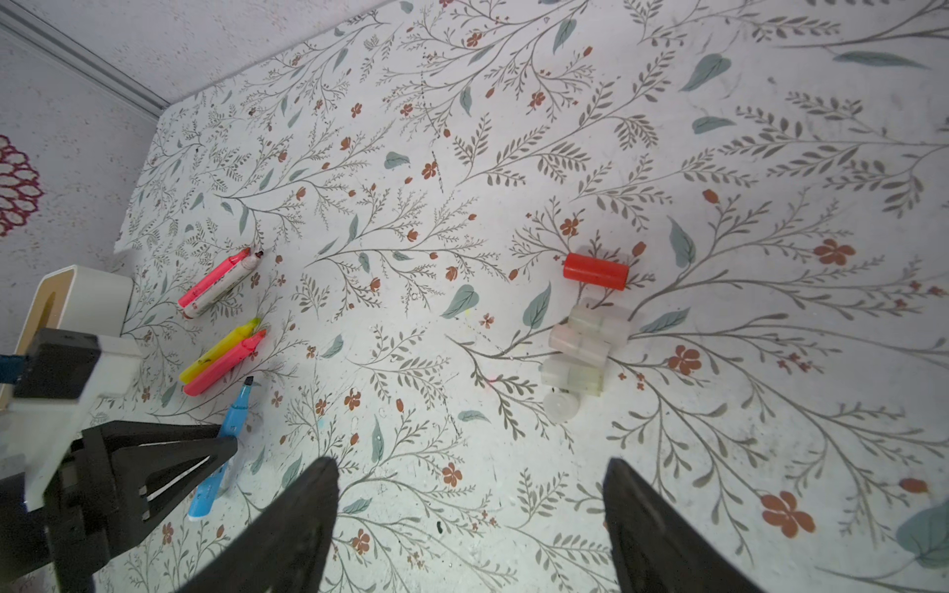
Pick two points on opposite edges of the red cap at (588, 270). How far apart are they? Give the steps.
Real span ≈ 3.9 cm
Edges: (563, 265), (627, 278)
Span in pixels = √((627 − 563)² + (278 − 265)²) = 65 px
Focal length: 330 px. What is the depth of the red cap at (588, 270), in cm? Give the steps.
Depth = focal length × real span ÷ span in pixels = 330 × 3.9 ÷ 65 = 19.8 cm
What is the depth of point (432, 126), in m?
0.319
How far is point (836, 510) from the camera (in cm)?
15.2
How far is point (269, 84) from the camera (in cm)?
47.1
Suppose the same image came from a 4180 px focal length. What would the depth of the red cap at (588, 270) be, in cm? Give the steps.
Depth = focal length × real span ÷ span in pixels = 4180 × 3.9 ÷ 65 = 250.8 cm
